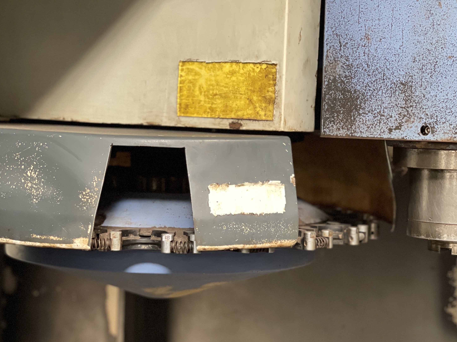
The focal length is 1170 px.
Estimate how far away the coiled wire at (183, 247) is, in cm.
150.0
